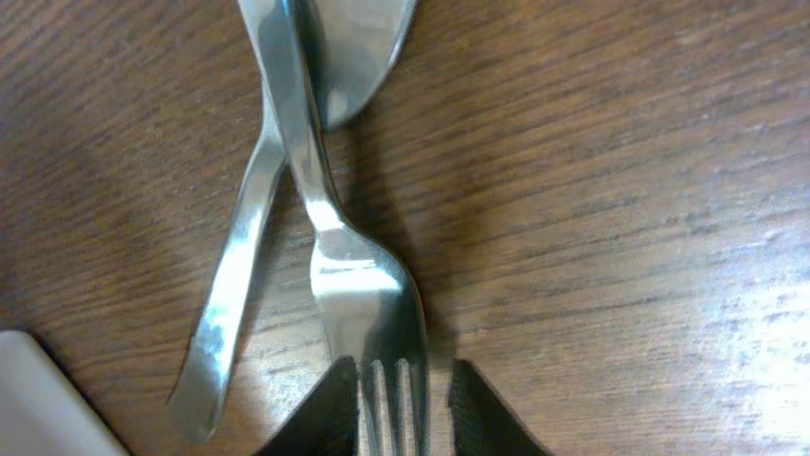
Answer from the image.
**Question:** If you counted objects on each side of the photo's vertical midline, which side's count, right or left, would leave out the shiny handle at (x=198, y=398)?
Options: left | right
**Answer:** right

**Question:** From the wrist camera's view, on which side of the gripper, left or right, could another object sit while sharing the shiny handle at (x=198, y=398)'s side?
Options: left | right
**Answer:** left

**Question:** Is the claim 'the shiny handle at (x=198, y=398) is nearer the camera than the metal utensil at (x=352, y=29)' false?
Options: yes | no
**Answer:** yes

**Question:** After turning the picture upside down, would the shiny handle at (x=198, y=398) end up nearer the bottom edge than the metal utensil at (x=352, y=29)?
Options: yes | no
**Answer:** no

